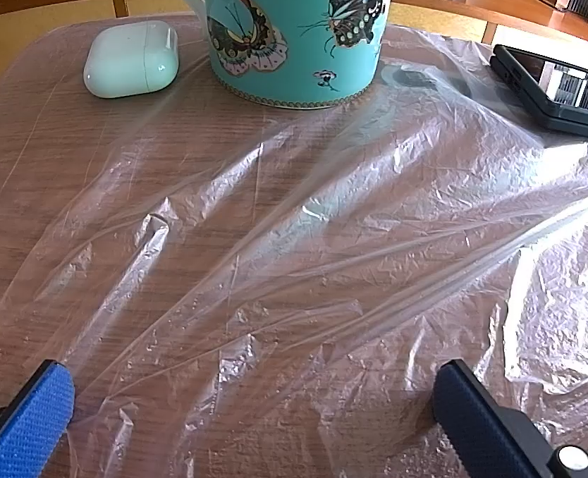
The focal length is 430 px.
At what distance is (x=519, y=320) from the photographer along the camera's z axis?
12.7cm

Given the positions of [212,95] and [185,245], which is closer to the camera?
[185,245]

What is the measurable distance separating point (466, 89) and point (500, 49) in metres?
0.05

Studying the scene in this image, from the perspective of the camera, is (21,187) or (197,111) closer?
(21,187)

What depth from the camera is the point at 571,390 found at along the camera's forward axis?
0.371 ft

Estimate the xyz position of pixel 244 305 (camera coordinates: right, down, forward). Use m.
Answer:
(-0.014, 0.019, 0.122)

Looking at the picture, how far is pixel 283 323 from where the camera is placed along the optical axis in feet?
0.40

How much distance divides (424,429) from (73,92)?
0.656ft

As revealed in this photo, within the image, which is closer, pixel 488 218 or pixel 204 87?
pixel 488 218

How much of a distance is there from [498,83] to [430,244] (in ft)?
0.43

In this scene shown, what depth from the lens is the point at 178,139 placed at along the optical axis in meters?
0.16

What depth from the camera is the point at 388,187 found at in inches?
6.09

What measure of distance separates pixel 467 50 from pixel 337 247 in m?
0.17

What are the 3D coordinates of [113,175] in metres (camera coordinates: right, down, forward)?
(-0.066, -0.024, 0.149)

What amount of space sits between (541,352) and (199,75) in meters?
0.18

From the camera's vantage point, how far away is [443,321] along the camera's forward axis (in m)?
0.12

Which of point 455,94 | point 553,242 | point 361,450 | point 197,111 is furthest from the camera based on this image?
point 455,94

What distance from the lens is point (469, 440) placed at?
88 mm

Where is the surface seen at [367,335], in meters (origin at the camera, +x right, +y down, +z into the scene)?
(0.021, 0.027, 0.120)

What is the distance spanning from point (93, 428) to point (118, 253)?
5.6 cm

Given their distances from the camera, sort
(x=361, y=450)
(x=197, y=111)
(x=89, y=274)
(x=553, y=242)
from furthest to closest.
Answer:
1. (x=197, y=111)
2. (x=553, y=242)
3. (x=89, y=274)
4. (x=361, y=450)

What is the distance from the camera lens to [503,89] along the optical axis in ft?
0.68

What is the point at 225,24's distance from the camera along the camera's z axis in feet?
0.52
